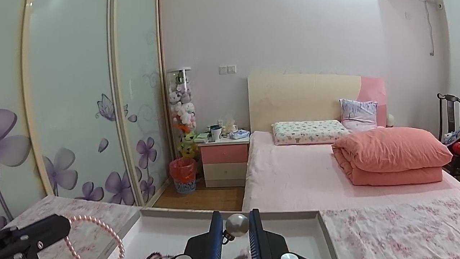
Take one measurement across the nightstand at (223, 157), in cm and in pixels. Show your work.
Physical size ≈ 47.0 cm
Edges: (223, 137), (225, 186)
Size in the image = √((225 − 223)² + (186 − 137)²) = 49 px
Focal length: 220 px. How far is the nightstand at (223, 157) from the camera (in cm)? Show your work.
Depth = focal length × physical size ÷ size in the image = 220 × 47.0 ÷ 49 = 211.0 cm
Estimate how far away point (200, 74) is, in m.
2.173
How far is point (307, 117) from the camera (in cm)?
211.4
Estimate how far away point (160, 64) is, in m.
2.101
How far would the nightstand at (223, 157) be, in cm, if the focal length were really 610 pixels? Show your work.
Depth = focal length × physical size ÷ size in the image = 610 × 47.0 ÷ 49 = 585.1 cm
